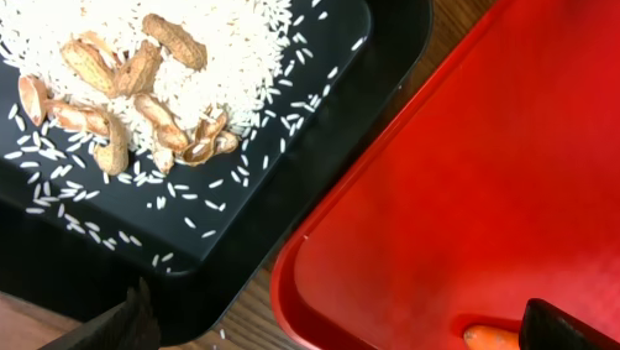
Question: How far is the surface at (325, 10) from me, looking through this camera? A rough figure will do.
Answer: Approximately 18 cm.

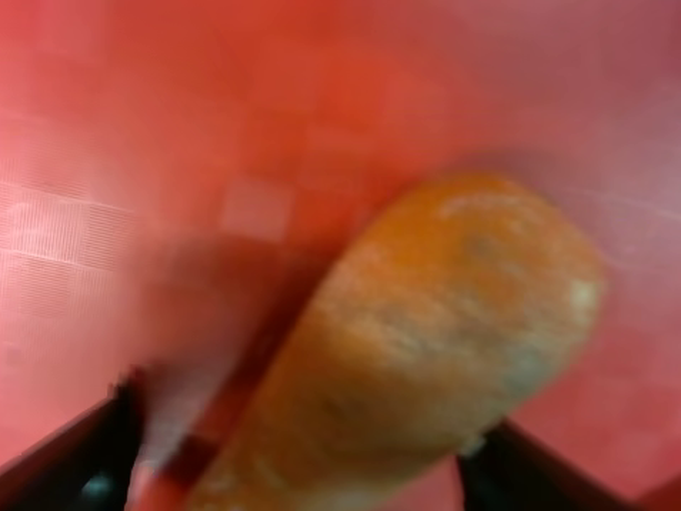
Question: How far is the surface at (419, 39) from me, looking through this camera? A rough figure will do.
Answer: Approximately 9 cm.

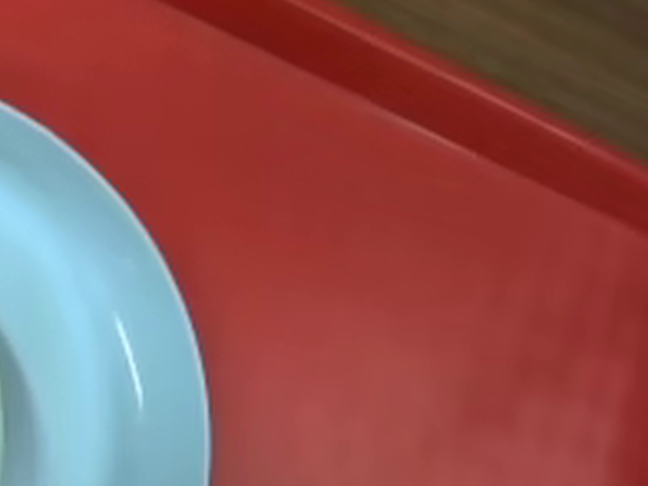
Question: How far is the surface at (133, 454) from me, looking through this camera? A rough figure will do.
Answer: Approximately 27 cm.

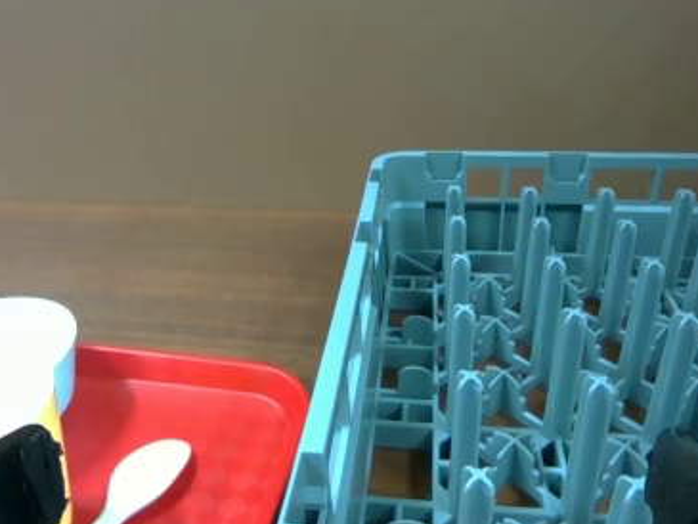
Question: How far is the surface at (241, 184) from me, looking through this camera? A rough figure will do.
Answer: Approximately 64 cm.

